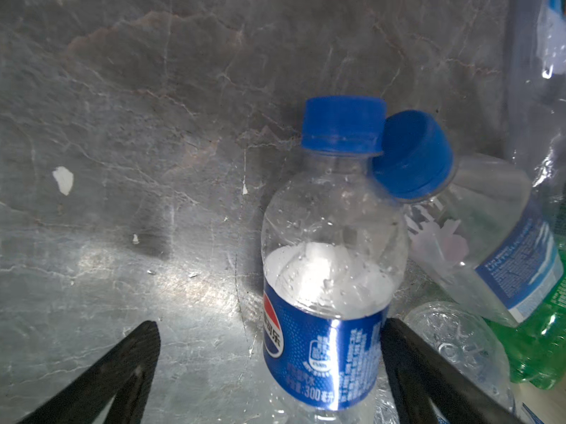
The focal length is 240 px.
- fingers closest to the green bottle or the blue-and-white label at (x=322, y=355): The blue-and-white label.
